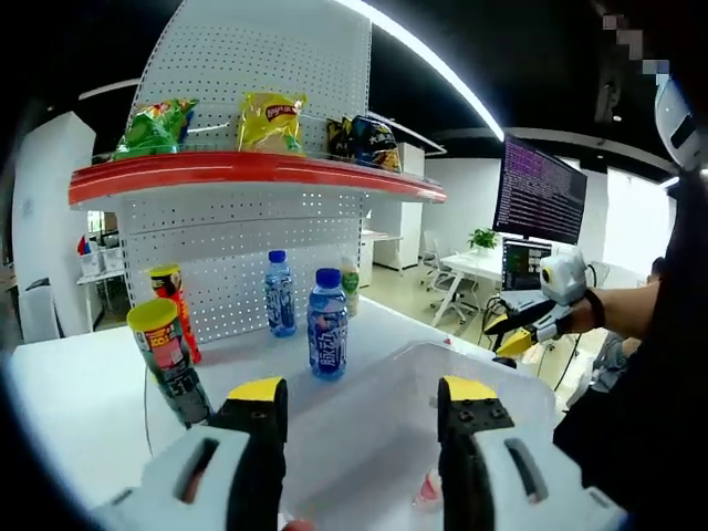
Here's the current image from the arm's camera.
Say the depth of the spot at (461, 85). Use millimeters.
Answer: 1556 millimeters.
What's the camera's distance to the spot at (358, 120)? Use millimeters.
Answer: 487 millimeters.
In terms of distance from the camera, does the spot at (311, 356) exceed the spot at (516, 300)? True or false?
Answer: False.
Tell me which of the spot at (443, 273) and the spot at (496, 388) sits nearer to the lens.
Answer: The spot at (496, 388).
